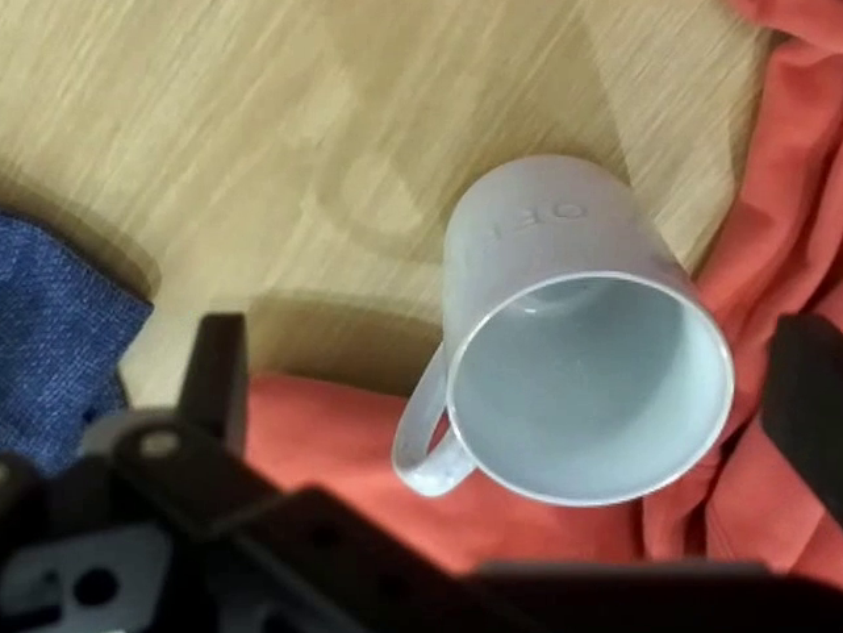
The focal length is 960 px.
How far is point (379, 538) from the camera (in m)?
0.091
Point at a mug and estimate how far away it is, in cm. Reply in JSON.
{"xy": [533, 252], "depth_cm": 30.8}
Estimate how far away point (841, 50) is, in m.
0.342
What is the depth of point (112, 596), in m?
0.114
